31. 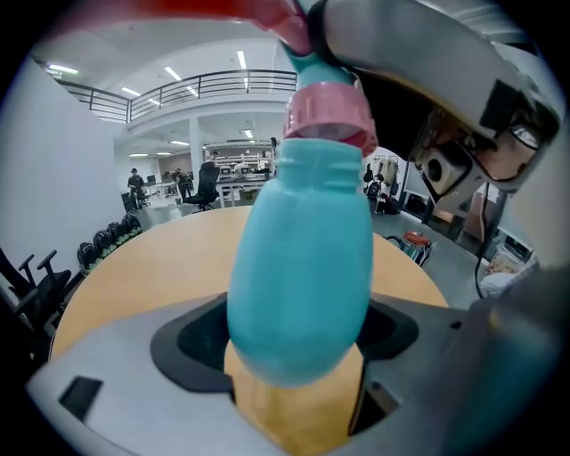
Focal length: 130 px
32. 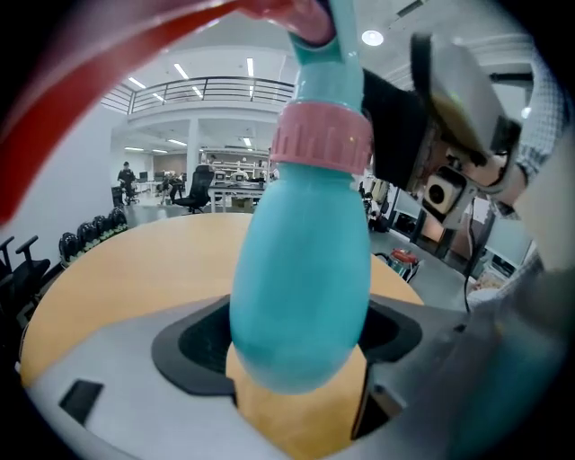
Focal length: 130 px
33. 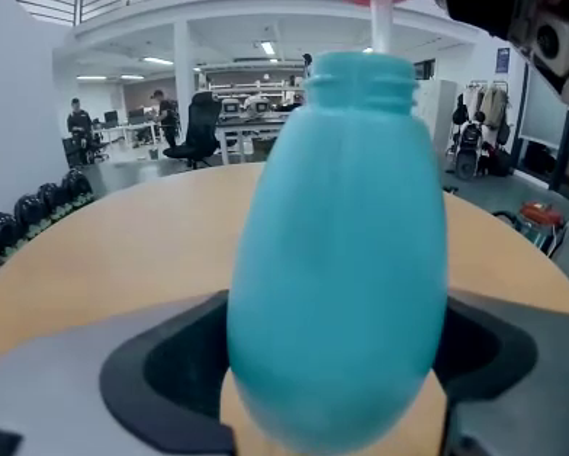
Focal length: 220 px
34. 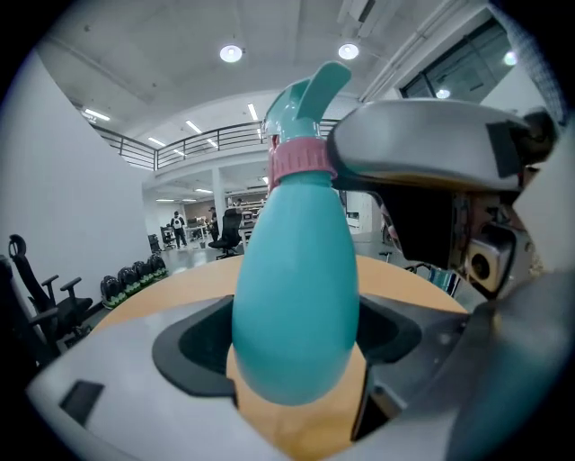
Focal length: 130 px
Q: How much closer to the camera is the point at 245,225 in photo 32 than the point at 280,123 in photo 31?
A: 10 feet
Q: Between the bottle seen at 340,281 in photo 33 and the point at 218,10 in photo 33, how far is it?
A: 13 feet
